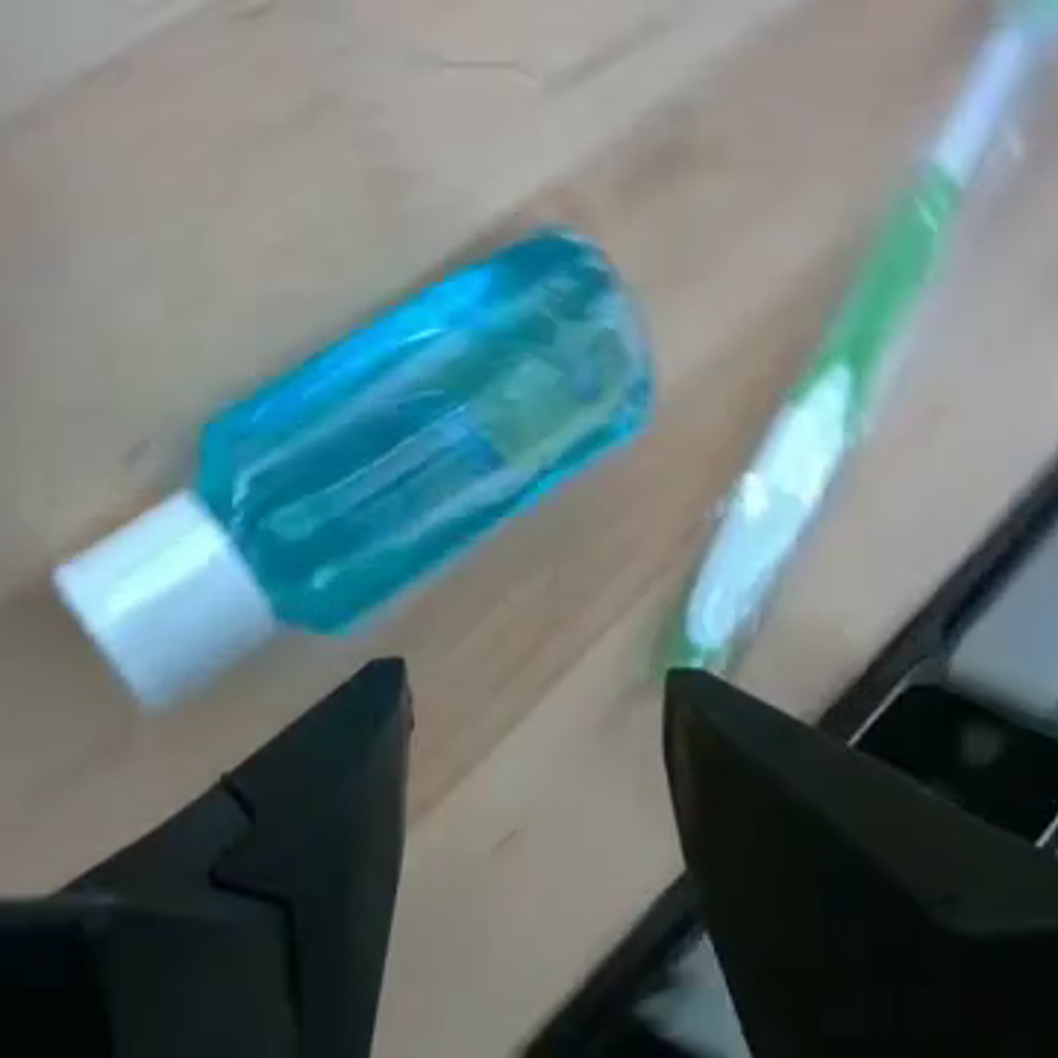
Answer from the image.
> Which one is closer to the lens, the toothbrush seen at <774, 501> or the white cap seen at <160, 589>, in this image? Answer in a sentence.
Depth-wise, of the toothbrush seen at <774, 501> and the white cap seen at <160, 589>, the nearer is the white cap.
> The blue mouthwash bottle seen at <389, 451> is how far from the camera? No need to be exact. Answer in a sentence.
From where the picture was taken, the blue mouthwash bottle seen at <389, 451> is about 13 cm away.
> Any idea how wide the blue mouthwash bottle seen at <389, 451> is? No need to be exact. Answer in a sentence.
The real-world width of the blue mouthwash bottle seen at <389, 451> is close to 3 cm.
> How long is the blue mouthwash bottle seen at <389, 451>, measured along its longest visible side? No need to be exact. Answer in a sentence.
The physical length of the blue mouthwash bottle seen at <389, 451> comes to roughly 9 cm.
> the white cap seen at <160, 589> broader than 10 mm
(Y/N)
Y.
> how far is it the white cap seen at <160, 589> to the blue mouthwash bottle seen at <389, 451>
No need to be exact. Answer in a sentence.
Going straight from the white cap seen at <160, 589> to the blue mouthwash bottle seen at <389, 451> covers 4 cm.
